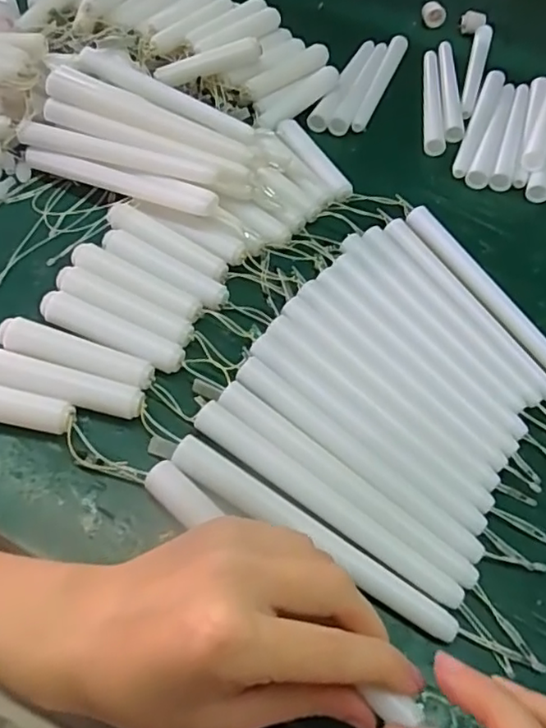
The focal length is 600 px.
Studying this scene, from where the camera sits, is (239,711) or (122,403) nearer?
(239,711)

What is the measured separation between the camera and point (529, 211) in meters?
0.449

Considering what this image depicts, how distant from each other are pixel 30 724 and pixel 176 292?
33.5cm

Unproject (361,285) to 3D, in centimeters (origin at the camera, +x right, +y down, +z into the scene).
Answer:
(5.7, -5.3, 38.2)

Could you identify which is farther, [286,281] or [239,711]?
[286,281]

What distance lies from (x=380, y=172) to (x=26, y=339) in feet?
0.971

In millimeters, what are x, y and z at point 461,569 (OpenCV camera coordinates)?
(89, 94, 298)

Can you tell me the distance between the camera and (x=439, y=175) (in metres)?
0.466

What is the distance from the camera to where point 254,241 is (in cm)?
39.0

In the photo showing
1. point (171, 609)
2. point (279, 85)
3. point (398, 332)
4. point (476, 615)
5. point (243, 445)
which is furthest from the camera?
point (279, 85)

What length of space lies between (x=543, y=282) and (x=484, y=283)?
47 millimetres

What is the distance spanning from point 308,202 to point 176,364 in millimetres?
158

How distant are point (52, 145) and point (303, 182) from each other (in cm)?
18.5

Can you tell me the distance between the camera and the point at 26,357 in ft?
1.095

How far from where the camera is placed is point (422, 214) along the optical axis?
41.9 centimetres

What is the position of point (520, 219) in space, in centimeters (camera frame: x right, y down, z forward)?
(18.7, -11.1, 44.2)

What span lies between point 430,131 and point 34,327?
0.343m

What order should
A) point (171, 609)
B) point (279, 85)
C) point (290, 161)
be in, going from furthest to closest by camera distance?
point (279, 85), point (290, 161), point (171, 609)

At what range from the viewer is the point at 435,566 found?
0.978ft

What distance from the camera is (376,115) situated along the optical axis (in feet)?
1.622

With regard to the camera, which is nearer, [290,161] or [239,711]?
[239,711]

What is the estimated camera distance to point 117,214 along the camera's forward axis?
397mm

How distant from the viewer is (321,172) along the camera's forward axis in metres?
0.439
